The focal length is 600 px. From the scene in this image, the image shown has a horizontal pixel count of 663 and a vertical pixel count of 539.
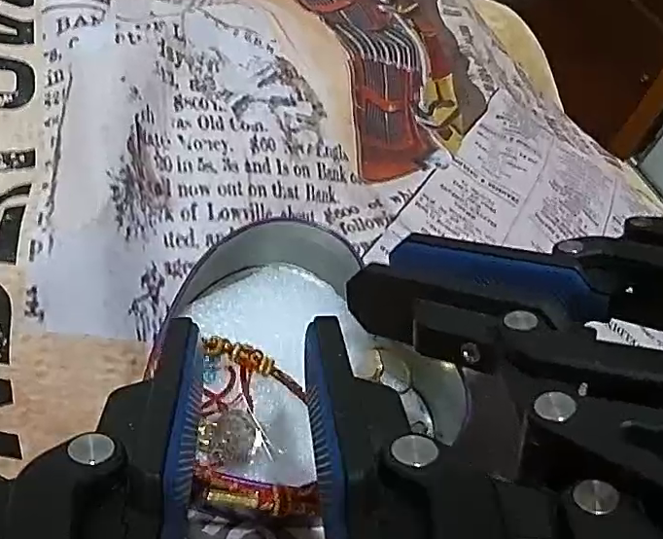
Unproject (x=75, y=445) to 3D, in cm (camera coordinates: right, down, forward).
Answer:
(-3.6, 2.7, 7.9)

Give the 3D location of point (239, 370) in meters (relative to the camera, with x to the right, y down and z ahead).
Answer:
(-0.027, 0.031, 0.180)

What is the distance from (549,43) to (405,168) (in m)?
1.724

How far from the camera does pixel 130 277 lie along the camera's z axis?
0.195 meters

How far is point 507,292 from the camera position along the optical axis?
127 millimetres

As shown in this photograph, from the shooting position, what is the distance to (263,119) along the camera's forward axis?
257 mm

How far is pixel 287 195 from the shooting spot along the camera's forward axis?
0.818 feet

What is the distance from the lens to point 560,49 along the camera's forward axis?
1.735 m

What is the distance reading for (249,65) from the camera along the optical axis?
27.0cm

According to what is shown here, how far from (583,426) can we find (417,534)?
0.031m

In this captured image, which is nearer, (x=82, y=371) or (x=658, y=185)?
(x=82, y=371)

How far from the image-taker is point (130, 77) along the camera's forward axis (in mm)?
221

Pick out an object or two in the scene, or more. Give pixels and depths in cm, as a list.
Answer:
- small round pendant (245, 435): 16.5 cm

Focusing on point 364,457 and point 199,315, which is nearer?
point 364,457

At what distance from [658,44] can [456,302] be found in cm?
190.5

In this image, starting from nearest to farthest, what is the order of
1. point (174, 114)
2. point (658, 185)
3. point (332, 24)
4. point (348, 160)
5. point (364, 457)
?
point (364, 457) < point (174, 114) < point (348, 160) < point (332, 24) < point (658, 185)

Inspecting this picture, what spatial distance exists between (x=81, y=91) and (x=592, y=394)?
0.205m

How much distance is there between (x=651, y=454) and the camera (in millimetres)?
77
